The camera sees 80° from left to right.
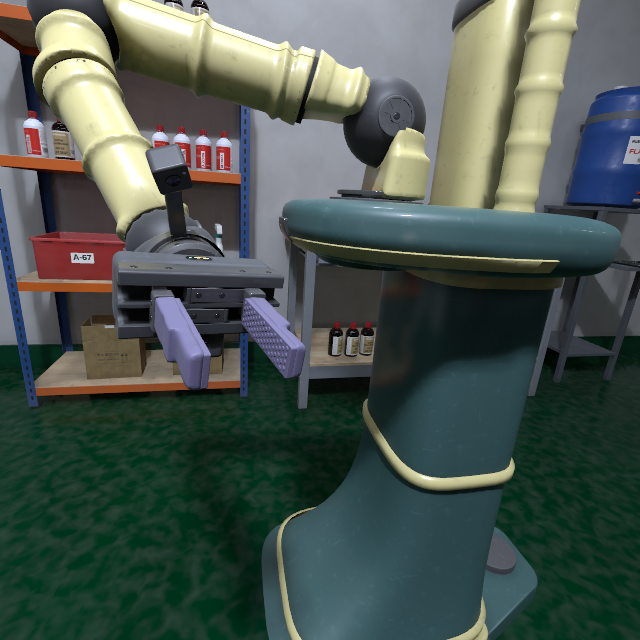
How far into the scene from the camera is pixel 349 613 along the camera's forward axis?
659 millimetres

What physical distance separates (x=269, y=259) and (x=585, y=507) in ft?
6.112

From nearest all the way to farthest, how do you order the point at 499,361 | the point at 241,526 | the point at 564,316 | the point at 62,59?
1. the point at 62,59
2. the point at 499,361
3. the point at 241,526
4. the point at 564,316

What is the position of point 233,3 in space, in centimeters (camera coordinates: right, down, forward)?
(-42.1, -153.9, 184.4)

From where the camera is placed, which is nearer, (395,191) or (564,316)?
(395,191)

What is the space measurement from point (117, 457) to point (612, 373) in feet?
10.021

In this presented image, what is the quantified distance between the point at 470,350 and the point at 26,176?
2.270 metres

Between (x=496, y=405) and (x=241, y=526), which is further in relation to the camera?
(x=241, y=526)

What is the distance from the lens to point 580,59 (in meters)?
2.289

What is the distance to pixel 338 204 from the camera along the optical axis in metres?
0.420

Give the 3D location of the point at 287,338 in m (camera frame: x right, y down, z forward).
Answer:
(-0.019, 0.011, 0.216)

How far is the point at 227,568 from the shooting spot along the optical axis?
1070 mm

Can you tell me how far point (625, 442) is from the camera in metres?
1.817

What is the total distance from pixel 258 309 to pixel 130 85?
216.2cm

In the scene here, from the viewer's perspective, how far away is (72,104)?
373mm

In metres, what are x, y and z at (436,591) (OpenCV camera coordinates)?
(0.202, 0.471, 0.657)

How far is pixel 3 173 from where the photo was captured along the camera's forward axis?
6.085 ft

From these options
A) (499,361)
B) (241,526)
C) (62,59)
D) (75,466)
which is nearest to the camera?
(62,59)

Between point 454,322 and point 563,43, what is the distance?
32.3cm

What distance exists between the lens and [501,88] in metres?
0.497

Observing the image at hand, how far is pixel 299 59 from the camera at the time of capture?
18.43 inches

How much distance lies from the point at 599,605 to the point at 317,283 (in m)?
1.841

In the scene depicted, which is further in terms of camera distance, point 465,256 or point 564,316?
point 564,316
